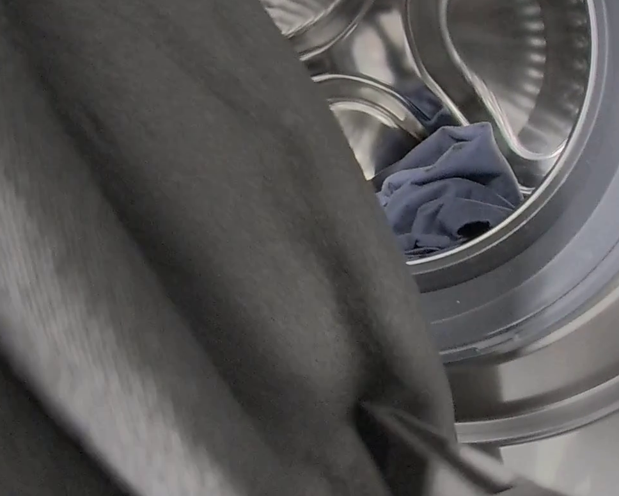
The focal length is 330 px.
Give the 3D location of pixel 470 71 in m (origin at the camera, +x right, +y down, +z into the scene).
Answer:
(0.181, -0.183, 0.329)

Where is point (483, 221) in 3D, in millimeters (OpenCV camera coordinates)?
(117, -17, 220)

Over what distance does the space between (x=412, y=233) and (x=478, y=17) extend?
26.1cm

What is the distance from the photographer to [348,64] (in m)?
0.368

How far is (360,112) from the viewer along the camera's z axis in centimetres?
40.7

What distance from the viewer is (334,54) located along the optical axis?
0.367 m

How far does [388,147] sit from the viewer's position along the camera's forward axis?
0.421 metres

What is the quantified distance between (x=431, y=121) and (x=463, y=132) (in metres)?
0.060

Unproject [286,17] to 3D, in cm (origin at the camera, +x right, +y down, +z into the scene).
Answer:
(-1.5, -28.9, 37.0)

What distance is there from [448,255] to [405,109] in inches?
8.85

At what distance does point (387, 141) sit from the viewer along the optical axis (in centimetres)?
41.6

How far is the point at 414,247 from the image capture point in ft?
0.821

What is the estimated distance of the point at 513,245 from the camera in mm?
182

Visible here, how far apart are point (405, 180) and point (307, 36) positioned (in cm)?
21.7

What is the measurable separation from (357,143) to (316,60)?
4.67 inches

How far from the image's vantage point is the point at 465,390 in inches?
7.00

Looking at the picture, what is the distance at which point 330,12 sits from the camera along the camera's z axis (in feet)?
1.117

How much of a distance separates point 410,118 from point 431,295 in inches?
9.80
